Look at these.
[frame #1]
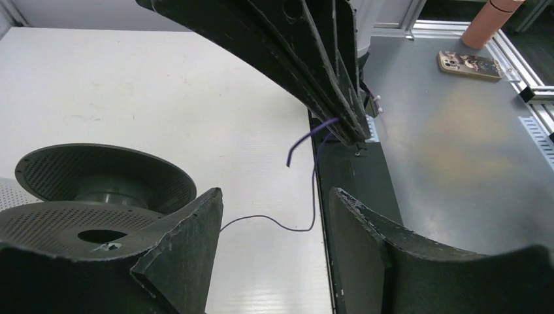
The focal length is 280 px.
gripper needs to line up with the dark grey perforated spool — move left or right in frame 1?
left
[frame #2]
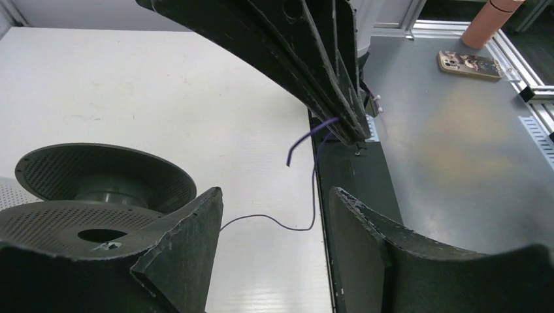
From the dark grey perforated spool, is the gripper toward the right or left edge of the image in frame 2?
right
